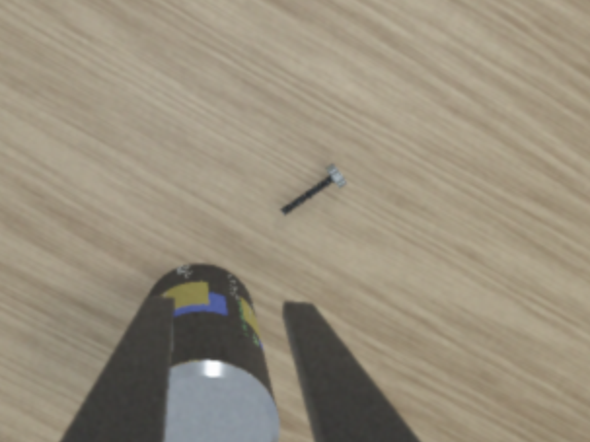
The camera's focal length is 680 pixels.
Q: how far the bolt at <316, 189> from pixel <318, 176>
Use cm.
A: 1.1 centimetres
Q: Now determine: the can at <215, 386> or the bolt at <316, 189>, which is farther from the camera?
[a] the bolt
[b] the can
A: a
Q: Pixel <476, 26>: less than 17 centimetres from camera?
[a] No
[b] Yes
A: a
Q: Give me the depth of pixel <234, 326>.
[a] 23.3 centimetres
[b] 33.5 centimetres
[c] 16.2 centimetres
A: b
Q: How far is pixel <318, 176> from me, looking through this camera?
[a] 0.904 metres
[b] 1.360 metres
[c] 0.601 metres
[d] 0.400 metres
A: d
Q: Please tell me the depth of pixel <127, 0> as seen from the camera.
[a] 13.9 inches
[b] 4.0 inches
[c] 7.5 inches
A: a
